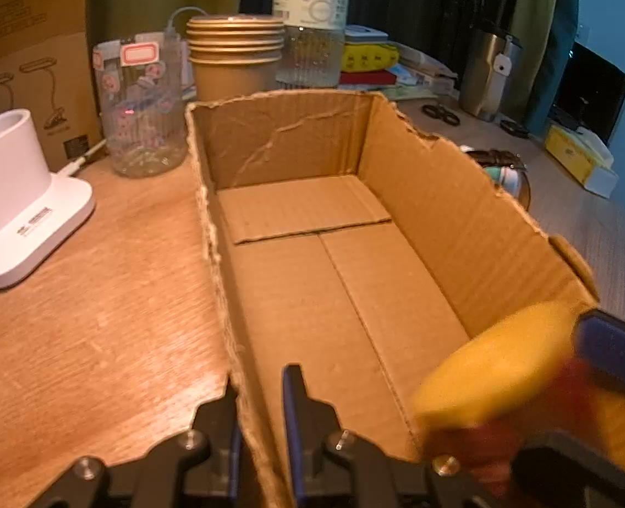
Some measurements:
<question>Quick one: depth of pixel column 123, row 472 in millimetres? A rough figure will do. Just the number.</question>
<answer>59</answer>
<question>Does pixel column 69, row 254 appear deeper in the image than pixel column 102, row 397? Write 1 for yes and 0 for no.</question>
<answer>1</answer>
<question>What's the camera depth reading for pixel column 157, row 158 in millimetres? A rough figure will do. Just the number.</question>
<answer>217</answer>
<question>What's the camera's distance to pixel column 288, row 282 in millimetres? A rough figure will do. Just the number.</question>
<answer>169</answer>
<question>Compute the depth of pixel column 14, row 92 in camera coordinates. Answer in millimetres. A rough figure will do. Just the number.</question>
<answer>154</answer>
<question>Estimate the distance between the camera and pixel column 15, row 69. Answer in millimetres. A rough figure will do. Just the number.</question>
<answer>144</answer>
